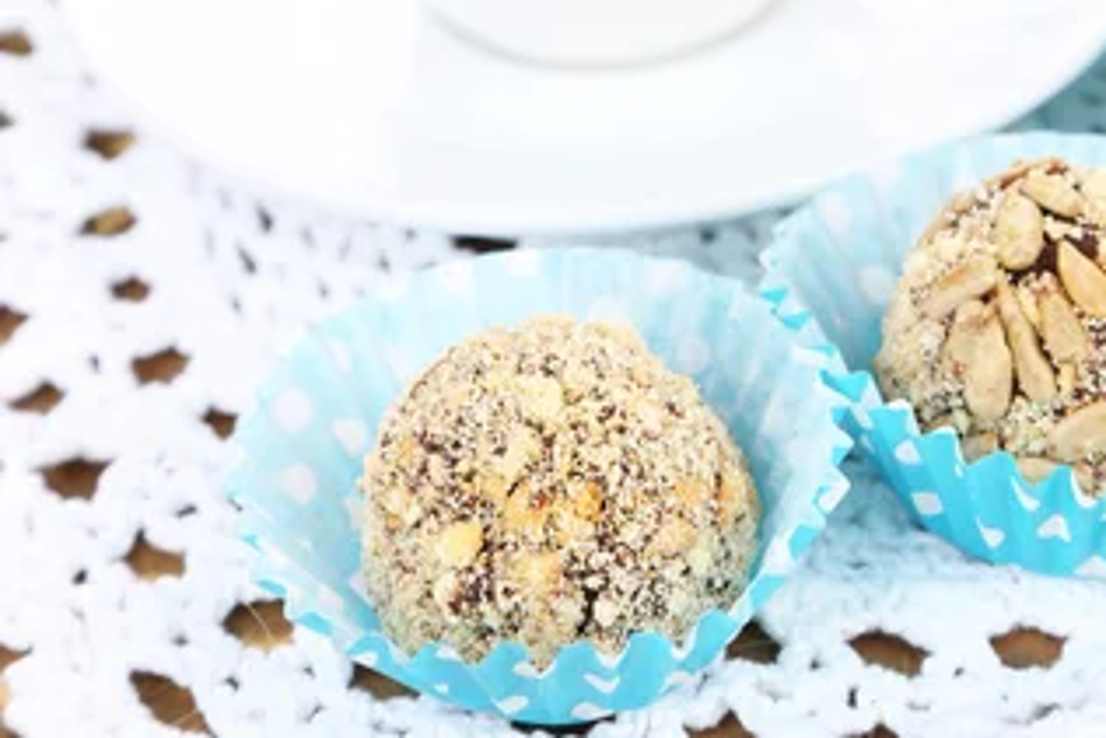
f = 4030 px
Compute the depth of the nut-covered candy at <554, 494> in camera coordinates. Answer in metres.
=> 0.382 metres.
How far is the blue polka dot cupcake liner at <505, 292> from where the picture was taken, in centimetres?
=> 41.5 centimetres.
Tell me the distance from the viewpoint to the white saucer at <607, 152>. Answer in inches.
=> 17.5 inches.
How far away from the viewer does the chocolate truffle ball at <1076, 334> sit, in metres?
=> 0.397 metres.
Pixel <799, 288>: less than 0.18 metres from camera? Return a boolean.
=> False
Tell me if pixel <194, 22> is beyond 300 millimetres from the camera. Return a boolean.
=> True
